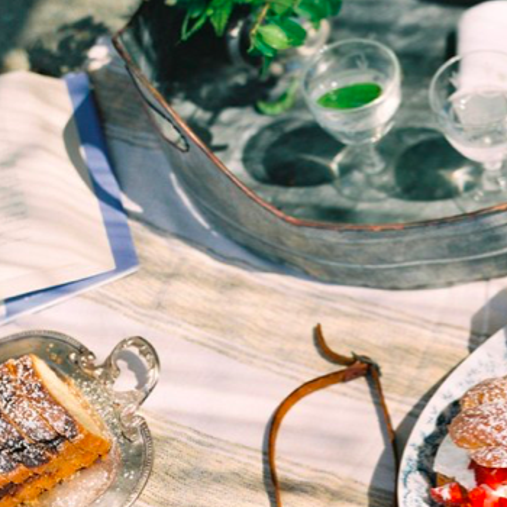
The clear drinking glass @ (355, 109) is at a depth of 110.5 centimetres.
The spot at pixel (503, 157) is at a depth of 111.3 centimetres.
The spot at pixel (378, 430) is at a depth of 106.1 centimetres.
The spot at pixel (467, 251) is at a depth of 106.3 centimetres.
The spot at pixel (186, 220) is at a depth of 117.3 centimetres.
